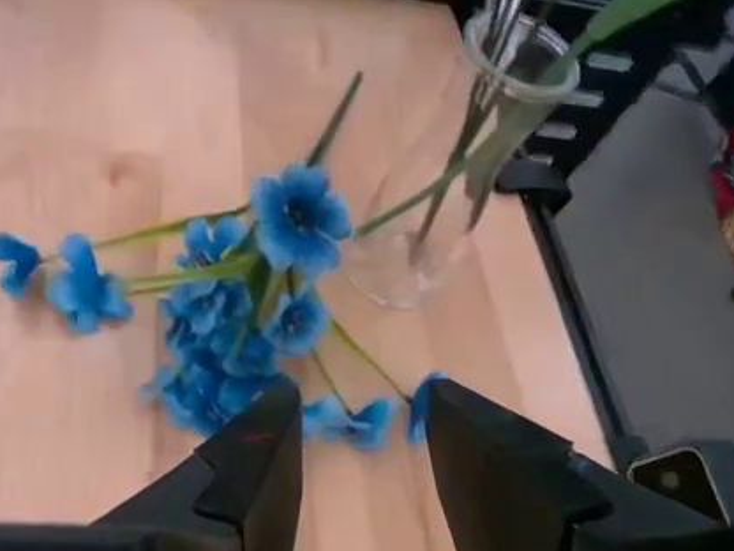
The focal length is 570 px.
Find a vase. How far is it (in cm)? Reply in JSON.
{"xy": [501, 96], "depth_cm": 21.4}
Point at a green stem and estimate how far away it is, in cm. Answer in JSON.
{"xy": [348, 343], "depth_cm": 29.7}
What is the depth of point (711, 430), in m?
1.488
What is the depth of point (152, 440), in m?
0.252
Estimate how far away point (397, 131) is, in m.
0.399
